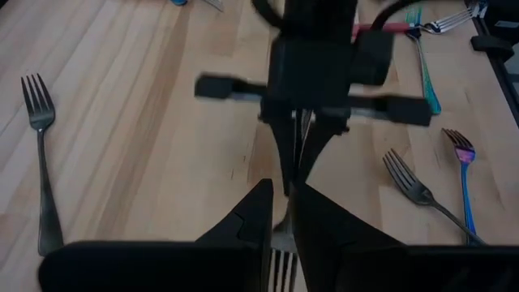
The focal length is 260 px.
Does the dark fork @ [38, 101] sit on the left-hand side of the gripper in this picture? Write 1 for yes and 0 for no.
1
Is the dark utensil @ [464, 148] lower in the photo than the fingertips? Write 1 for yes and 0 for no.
0
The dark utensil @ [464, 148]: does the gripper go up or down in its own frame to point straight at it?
down
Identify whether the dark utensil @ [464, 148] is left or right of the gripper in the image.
right
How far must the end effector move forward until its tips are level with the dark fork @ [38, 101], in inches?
8.1
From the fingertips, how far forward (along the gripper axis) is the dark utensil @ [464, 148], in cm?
18.5
